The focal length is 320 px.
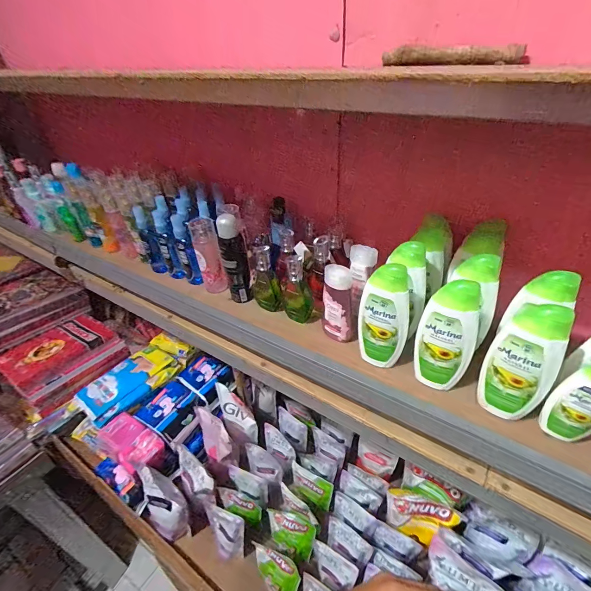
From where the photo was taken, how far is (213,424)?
71.9 cm

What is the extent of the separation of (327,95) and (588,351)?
0.52 m

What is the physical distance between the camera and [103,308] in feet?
3.60

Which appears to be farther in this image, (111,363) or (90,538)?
(90,538)

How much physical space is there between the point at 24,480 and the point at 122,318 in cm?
51.3

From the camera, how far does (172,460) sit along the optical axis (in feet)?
2.40

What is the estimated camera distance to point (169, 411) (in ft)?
2.52

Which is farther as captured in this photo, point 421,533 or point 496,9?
point 421,533

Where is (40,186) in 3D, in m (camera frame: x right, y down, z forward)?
(-0.744, -0.321, 0.964)

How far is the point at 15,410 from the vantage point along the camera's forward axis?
31.46 inches

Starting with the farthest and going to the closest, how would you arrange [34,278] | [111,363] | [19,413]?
[34,278] → [111,363] → [19,413]

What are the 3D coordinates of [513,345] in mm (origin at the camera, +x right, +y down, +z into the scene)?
(242, 55, 356)

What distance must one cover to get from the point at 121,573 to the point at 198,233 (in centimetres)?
136.7

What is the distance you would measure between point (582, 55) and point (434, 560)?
736 millimetres

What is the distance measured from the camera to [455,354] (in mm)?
403

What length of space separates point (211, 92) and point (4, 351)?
0.88 metres

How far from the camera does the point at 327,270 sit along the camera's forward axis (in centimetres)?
47.3

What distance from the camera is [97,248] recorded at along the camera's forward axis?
0.82 m

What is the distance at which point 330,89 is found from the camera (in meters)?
0.53

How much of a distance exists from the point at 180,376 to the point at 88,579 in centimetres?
95.2

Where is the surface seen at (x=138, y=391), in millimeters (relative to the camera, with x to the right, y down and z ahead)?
(-377, 230, 795)

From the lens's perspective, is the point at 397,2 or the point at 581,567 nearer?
the point at 397,2

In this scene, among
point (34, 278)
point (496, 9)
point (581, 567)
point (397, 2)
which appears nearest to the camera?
point (496, 9)
